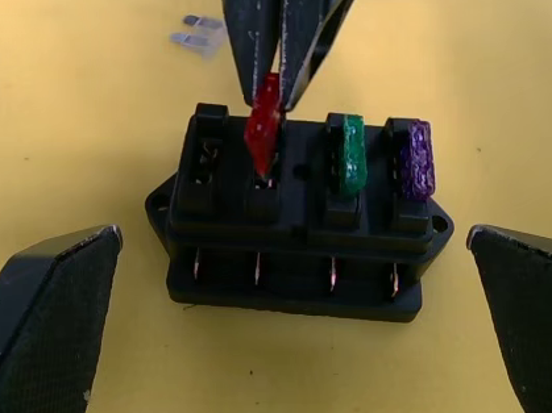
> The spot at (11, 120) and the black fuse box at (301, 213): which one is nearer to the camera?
the black fuse box at (301, 213)
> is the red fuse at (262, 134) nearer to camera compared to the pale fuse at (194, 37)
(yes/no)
yes
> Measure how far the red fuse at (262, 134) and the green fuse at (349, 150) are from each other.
approx. 2.0 centimeters
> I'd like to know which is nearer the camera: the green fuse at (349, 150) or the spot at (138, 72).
the green fuse at (349, 150)
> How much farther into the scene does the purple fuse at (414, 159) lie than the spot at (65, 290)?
approx. 4.3 centimeters
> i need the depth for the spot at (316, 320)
approx. 13.4 centimeters
